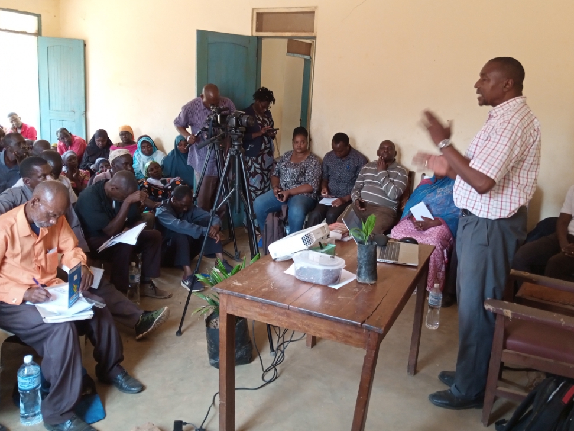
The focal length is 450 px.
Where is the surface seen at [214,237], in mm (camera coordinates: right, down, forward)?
(-562, 172, 3511)

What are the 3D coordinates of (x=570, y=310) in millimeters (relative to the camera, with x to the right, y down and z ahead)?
(1442, 483, 2278)

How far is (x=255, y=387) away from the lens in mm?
2255

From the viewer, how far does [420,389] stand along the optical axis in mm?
2310

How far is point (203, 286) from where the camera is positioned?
3.44 metres

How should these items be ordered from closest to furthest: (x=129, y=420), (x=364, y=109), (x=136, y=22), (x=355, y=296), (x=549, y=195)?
(x=355, y=296) < (x=129, y=420) < (x=549, y=195) < (x=364, y=109) < (x=136, y=22)

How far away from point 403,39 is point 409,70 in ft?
0.89

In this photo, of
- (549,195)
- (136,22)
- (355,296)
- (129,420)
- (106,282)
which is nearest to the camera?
(355,296)

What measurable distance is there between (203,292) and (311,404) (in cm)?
148

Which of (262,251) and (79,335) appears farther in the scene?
(262,251)

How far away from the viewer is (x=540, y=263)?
10.8ft

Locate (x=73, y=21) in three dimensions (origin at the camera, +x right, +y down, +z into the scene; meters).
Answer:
(-2.89, -2.61, 6.16)

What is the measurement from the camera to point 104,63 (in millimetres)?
5935

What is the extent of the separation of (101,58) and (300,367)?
516cm

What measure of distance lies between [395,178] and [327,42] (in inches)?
59.7

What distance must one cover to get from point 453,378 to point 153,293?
81.9 inches

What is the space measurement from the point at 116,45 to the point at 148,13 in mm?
696

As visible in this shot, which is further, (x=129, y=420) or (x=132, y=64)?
(x=132, y=64)

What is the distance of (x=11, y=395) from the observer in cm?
209

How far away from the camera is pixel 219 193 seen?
2.95m

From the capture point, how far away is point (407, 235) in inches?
141

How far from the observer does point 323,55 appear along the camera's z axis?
4424 mm

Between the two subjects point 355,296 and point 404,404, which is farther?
point 404,404
